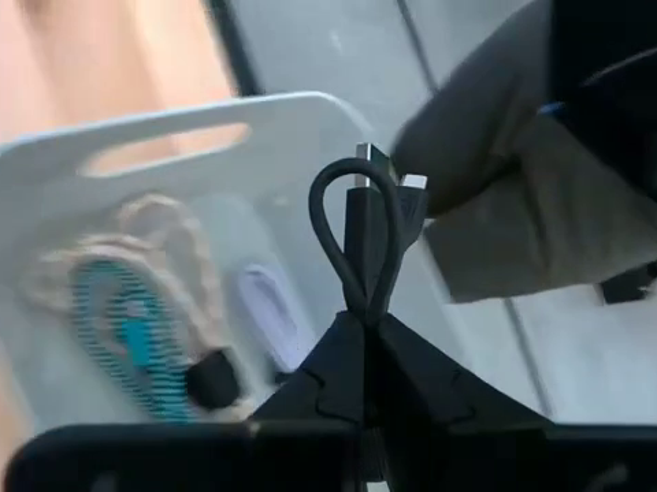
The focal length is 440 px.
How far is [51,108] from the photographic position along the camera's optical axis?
0.596 ft

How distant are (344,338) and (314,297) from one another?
0.419ft

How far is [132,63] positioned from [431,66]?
212.8cm

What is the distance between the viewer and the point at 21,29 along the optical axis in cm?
18.3

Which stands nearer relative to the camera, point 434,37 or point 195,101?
point 195,101

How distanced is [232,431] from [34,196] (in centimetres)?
12.2

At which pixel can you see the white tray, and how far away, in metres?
(47, 179), 0.122 metres

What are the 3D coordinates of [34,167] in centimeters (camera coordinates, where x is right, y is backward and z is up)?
(-7.5, -11.1, 2.0)

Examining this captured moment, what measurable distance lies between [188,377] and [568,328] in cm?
244.1

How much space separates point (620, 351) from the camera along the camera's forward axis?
252.1cm

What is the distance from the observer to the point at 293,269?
0.220m

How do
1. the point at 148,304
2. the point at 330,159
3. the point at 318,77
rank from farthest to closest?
the point at 318,77, the point at 330,159, the point at 148,304

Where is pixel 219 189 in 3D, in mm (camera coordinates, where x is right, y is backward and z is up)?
(-50, -204, 26)

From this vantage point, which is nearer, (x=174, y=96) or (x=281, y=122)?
(x=281, y=122)

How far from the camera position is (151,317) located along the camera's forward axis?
0.538 ft

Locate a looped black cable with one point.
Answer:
[360,226]

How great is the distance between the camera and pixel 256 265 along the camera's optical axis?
206 mm

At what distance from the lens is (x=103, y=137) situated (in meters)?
0.118

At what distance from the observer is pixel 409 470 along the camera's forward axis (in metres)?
0.073
